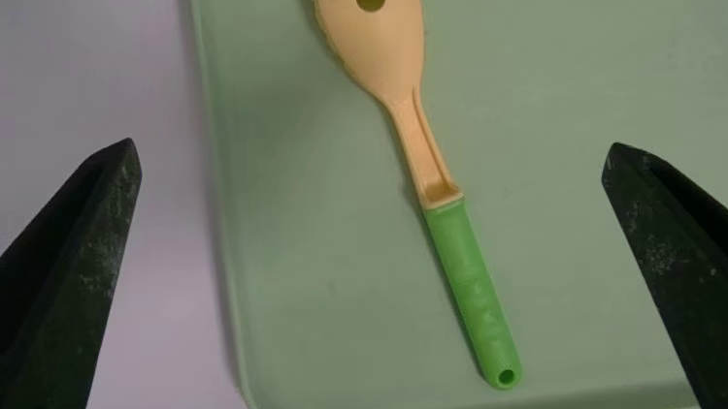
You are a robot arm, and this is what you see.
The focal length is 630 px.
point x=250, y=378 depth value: 24 cm
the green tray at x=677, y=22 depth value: 24 cm
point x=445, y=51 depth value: 23 cm
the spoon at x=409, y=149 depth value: 22 cm
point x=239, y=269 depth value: 23 cm
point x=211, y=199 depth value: 23 cm
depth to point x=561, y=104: 24 cm
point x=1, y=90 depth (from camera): 22 cm
